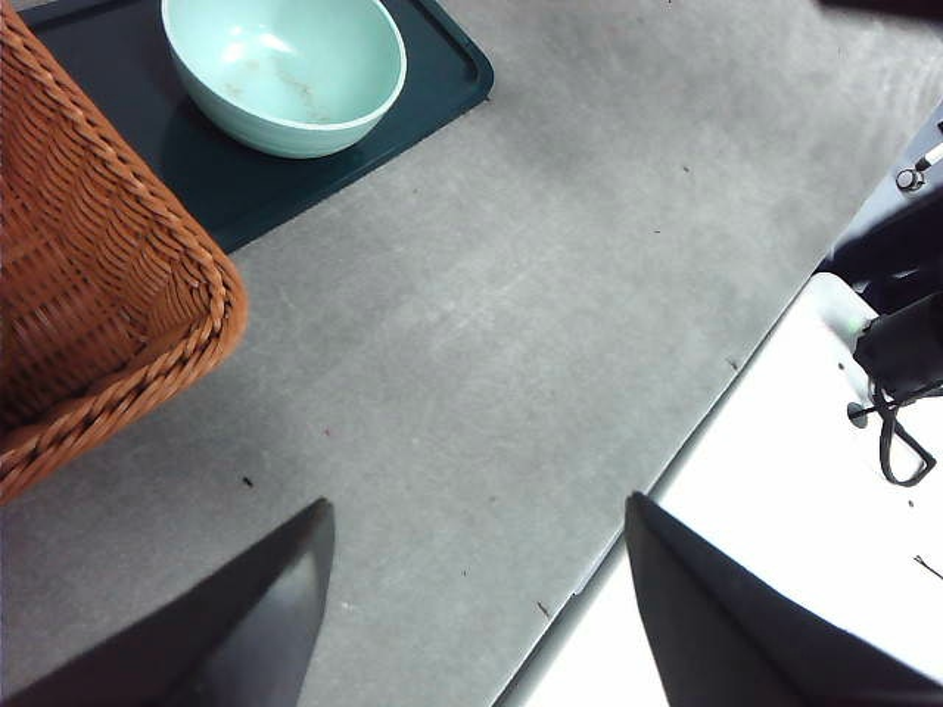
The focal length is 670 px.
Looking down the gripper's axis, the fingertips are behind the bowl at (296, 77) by 32.5 centimeters.
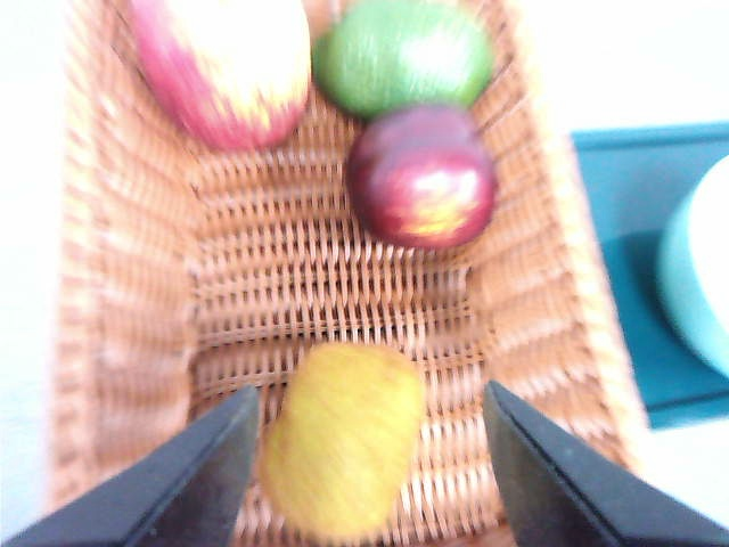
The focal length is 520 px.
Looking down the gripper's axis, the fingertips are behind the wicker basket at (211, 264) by 11.9 centimeters.
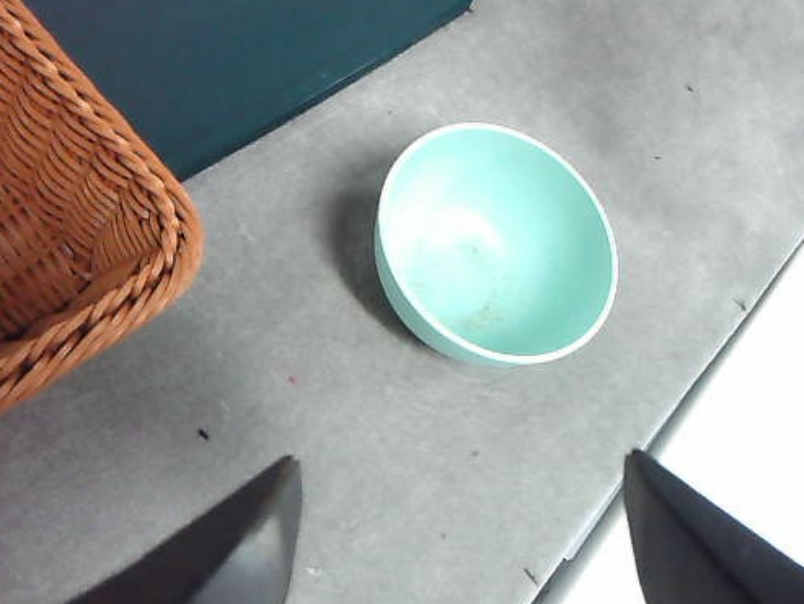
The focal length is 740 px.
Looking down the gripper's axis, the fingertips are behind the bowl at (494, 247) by 28.3 centimeters.
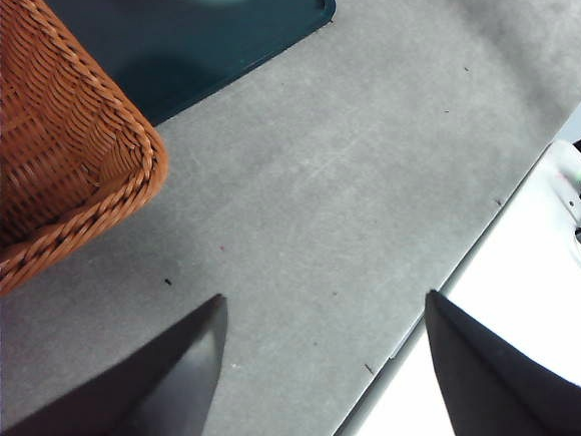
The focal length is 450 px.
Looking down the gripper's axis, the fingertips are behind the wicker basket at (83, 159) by 18.7 centimeters.
